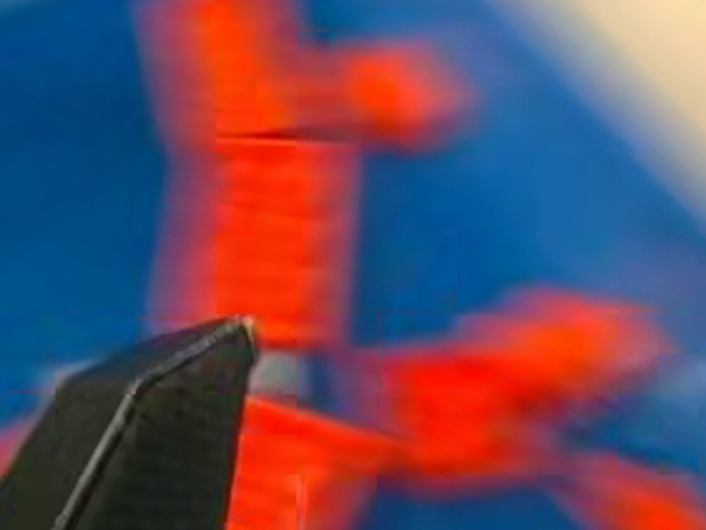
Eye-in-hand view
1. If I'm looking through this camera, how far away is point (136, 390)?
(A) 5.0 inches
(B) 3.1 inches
B
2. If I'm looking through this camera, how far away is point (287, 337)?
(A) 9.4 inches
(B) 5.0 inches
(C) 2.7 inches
A
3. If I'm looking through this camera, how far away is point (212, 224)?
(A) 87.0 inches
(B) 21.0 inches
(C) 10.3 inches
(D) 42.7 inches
C
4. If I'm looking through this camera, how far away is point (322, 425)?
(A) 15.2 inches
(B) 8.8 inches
B
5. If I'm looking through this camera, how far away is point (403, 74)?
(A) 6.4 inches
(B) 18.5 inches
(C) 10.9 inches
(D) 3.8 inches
C
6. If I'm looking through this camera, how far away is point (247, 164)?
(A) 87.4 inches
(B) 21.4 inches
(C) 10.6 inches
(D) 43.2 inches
C
